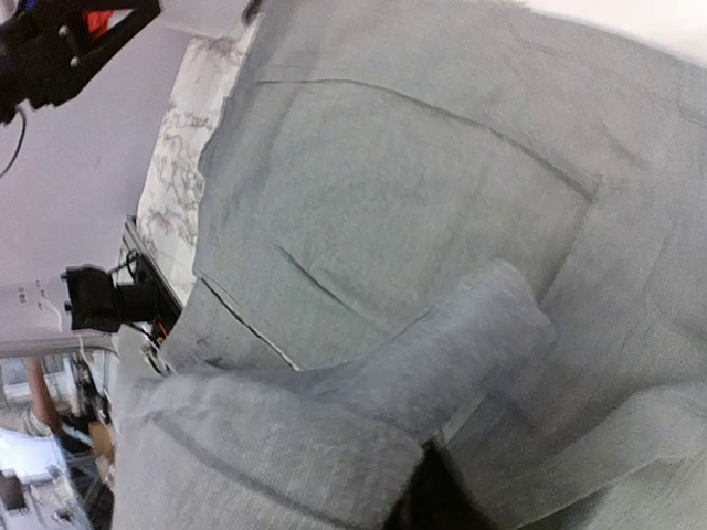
In the actual world, pixel (156, 221) is how far from pixel (354, 87), in m? Digits only.
0.404
In the actual world, pixel (278, 54) is how far from pixel (387, 172), in m? Digits only.
0.203
In the actual world, pixel (488, 93) is how far from pixel (651, 165), in m? Digits only.
0.114
Of pixel (608, 340) and pixel (354, 87), which is a longer way from the camera?
pixel (354, 87)
Give me the range from the camera to pixel (488, 93). Use m. Digits only.
0.221
Which is at a greater distance from the camera, pixel (651, 165) or pixel (278, 54)?
pixel (278, 54)
How much farther off is pixel (156, 221) than pixel (387, 172), in m? Digits only.
0.277
